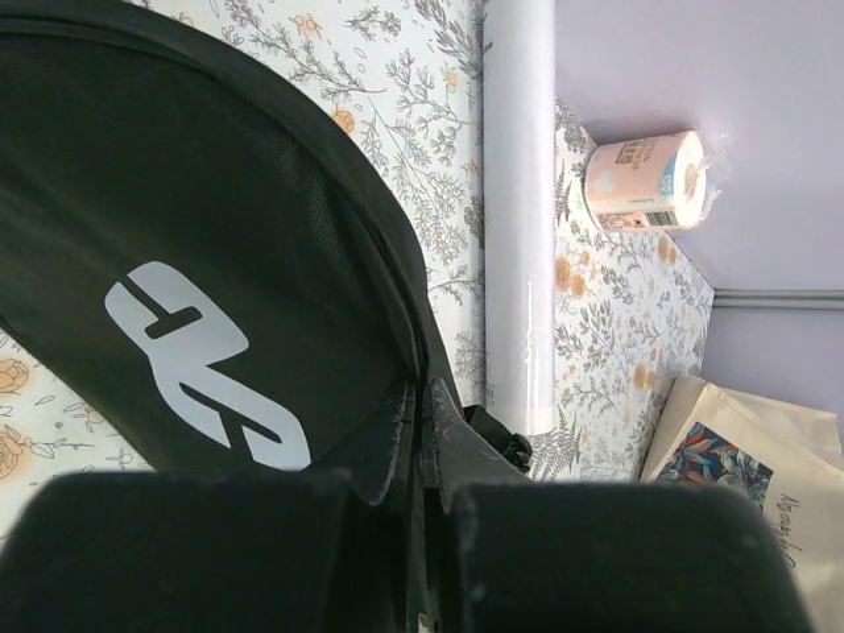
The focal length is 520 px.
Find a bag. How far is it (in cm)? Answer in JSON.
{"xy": [769, 449], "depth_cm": 73.9}
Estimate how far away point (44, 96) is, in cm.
18.9
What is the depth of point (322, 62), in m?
0.369
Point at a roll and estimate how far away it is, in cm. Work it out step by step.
Location: (646, 183)
Opposite edges: (584, 186), (706, 178)
Apparent span = sqrt((706 - 584)^2 + (186 - 178)^2) = 122 px
Real span ≈ 13.9 cm
Distance from the camera = focal length * real span / apparent span = 520 * 13.9 / 122 = 59.2 cm
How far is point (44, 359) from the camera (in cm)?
26.1
